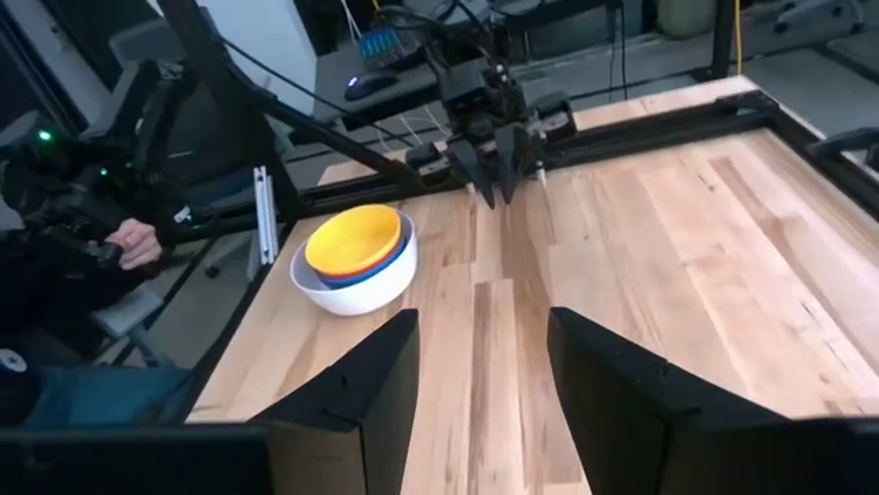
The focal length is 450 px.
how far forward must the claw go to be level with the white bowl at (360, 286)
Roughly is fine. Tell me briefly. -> Roughly 35 cm.
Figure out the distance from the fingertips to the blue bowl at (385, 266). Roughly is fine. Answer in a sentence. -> I estimate 40 cm.
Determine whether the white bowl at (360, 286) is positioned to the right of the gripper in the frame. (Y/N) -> N
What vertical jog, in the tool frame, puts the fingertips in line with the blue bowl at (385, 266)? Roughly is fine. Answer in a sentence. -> Move the gripper 14 cm down.
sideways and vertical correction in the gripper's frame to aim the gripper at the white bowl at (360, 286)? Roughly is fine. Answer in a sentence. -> Go 11 cm left and 15 cm down.
